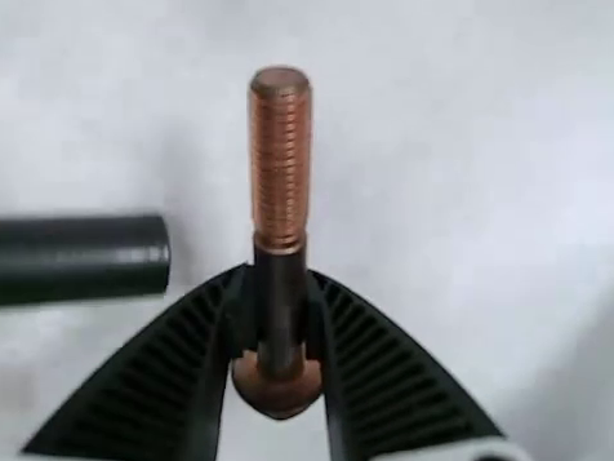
(1) For this image, determine the depth of the loose black sleeve seen at column 70, row 258. Roughly is fine.
Solution: 11 cm
(2) depth of the copper bolt seen at column 280, row 158
Roughly is fine.
Solution: 10 cm
(3) what's the real distance the copper bolt seen at column 280, row 158 to the surface at column 49, row 235
Roughly is fine.
Solution: 5 cm
(4) Find the distance between the surface at column 26, row 255 and the camera. Roughly is fine.
Solution: 11 cm
(5) From this vantage point, how far off is the surface at column 59, row 0? Roughly is fine.
Solution: 10 cm
(6) Taking depth into account, what's the distance between the loose black sleeve seen at column 70, row 258 and the surface at column 59, row 0? Roughly is fine.
Solution: 5 cm
(7) the depth at the surface at column 176, row 52? Roughly is fine.
Solution: 12 cm
